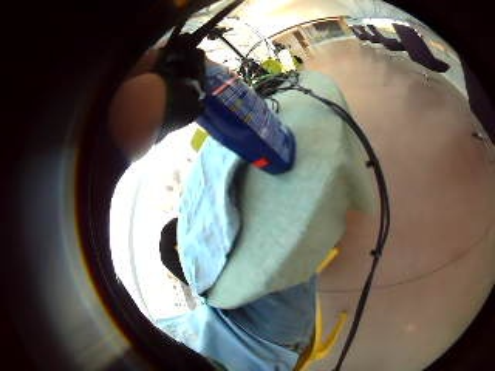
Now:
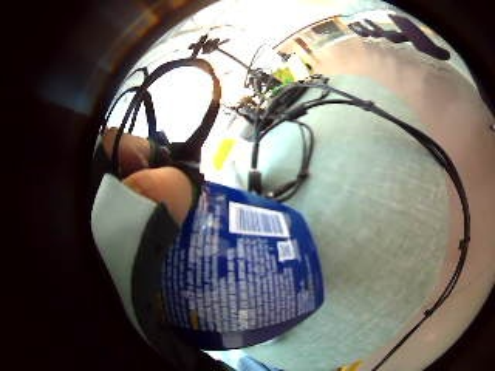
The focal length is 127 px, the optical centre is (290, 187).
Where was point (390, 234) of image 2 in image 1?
[310, 142]
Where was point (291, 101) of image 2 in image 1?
[270, 89]
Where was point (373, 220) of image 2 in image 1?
[301, 138]
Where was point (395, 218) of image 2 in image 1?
[312, 135]
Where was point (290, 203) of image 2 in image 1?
hidden
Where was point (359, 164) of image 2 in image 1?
[298, 117]
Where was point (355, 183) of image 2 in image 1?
[294, 125]
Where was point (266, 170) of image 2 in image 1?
hidden
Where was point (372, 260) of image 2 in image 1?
[300, 156]
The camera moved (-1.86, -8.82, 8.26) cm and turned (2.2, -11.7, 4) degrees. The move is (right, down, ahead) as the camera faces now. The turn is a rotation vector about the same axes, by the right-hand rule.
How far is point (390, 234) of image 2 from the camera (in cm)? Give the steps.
Same point in image 1: (310, 142)
Lens distortion: too large to triangulate
Depth by eye: about 6.7 cm
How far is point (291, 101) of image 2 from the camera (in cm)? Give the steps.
Same point in image 1: (270, 89)
Lens distortion: too large to triangulate
Depth by eye: about 26.3 cm
